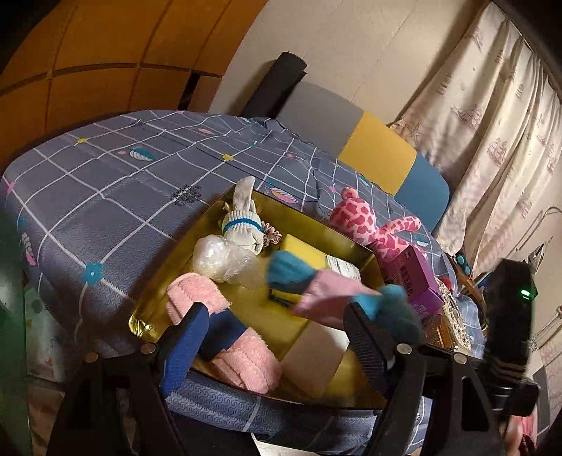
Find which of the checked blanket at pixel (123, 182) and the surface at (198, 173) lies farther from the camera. the surface at (198, 173)
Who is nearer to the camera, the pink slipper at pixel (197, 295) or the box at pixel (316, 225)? the pink slipper
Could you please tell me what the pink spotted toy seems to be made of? It seems to be made of soft plush fabric.
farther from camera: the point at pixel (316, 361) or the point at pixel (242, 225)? the point at pixel (242, 225)
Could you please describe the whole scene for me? A shallow container holding assorted items, including a rolled pink cloth with a dark blue band, sits on a bed with a dark, line-patterned cover. A pink spotted stuffed toy lies nearby, and light patterned curtains hang on the right. Black gripper parts show at the bottom of the view, and a blurry pink and blue-grey item is above the container.
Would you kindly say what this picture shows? It shows a robot or hand-held gripper over a container of mixed household items on a bed, with a stuffed toy and curtains nearby.
